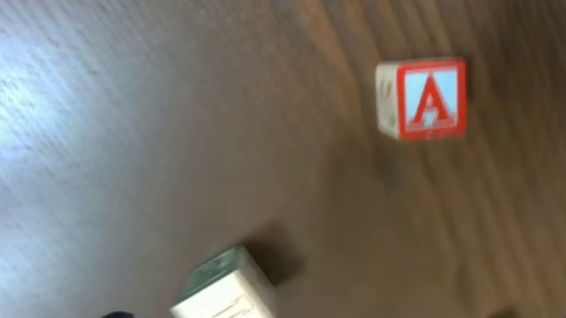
- depth of the surface at (341, 77): 19.6 cm.
- the surface at (468, 47) z-depth: 19.7 cm.
- the surface at (348, 108) depth estimate: 19.9 cm.
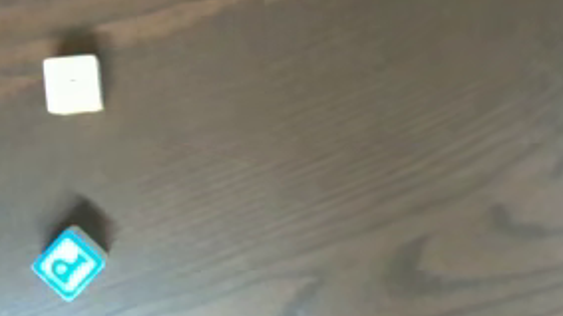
- depth of the surface at (373, 154): 43.4 cm.
- the surface at (267, 56) z-depth: 42.1 cm.
- the surface at (558, 0) depth estimate: 45.9 cm.
